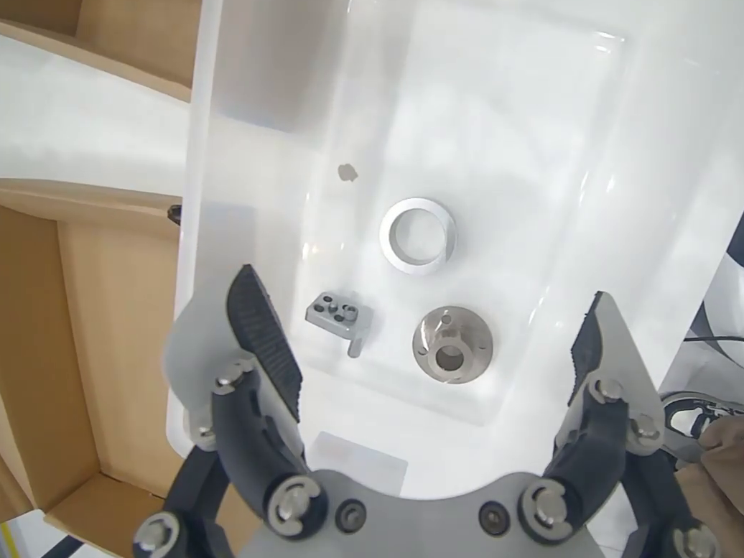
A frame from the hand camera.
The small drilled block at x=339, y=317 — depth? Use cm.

23.6

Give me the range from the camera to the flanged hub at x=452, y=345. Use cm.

22.7

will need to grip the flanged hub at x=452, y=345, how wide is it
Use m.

0.056

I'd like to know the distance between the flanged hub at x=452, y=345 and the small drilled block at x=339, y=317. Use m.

0.079

